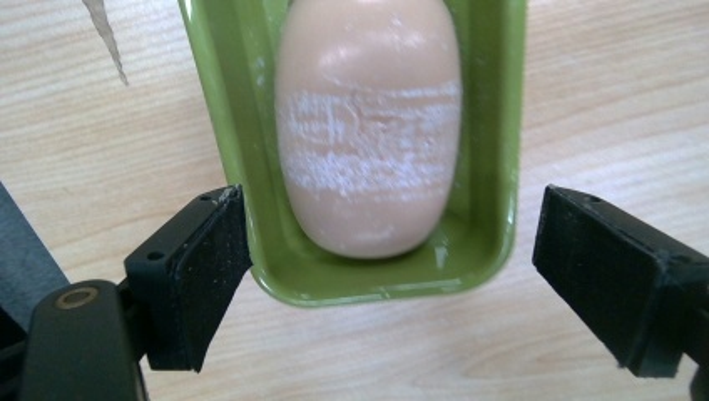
Q: What depth does the camera see the green dish seen at column 492, row 151 at? Round it. Answer in a sentence. If something is missing from the image, reply 'None'.
A: The green dish seen at column 492, row 151 appears at a camera distance of 12 cm.
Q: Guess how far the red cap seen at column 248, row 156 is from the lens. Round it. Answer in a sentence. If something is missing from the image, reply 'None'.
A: None
Q: What's the distance from my viewpoint to the spot at pixel column 474, row 278? Round it. Answer in a sentence.
A: Measured from the camera, the spot at pixel column 474, row 278 is 13 cm away.
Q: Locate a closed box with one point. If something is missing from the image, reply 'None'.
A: None
Q: Please tell me the depth of the spot at pixel column 599, row 258 as seen from the camera. Round it. Answer in a sentence.
A: The range from the camera to the spot at pixel column 599, row 258 is 8 cm.
